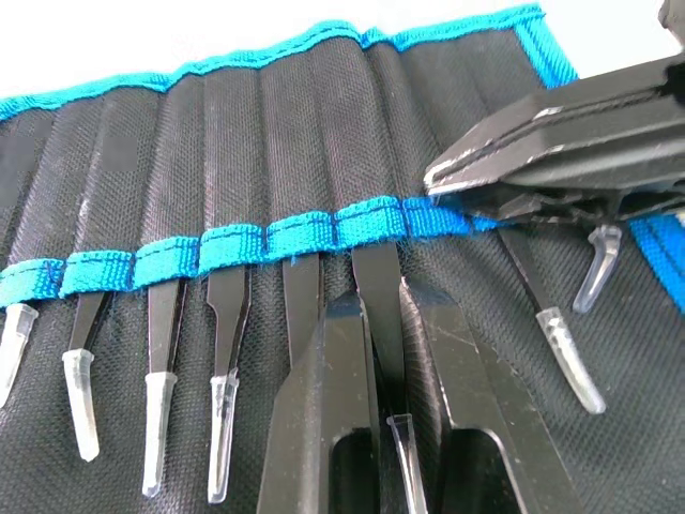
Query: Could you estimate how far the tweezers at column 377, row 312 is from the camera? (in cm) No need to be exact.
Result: 10
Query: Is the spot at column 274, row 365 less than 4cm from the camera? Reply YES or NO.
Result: NO.
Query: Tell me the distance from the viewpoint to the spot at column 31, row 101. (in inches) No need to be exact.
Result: 6
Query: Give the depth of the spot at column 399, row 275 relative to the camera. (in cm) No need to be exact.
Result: 10
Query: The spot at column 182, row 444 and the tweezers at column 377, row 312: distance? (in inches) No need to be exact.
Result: 2
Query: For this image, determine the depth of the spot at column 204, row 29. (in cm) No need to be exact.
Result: 16
